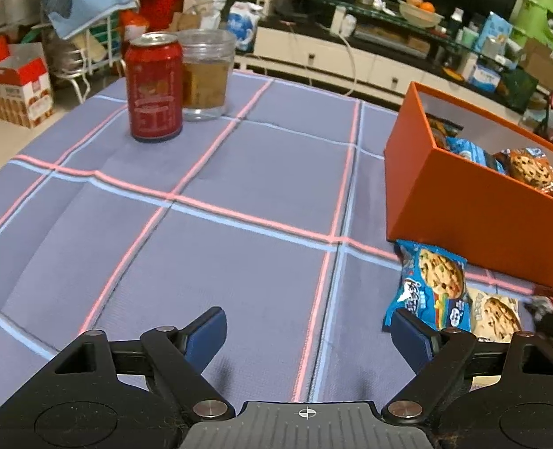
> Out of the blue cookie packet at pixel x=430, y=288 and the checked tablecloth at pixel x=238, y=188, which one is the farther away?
the checked tablecloth
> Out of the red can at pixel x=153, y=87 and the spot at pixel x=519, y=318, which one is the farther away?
the red can at pixel x=153, y=87
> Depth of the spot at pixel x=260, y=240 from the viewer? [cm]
roughly 26.9 cm
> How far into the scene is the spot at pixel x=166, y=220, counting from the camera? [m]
roughly 0.271 m
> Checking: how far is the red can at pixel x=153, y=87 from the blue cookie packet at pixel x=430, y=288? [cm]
roughly 31.8 cm
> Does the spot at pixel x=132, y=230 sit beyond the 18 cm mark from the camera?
yes
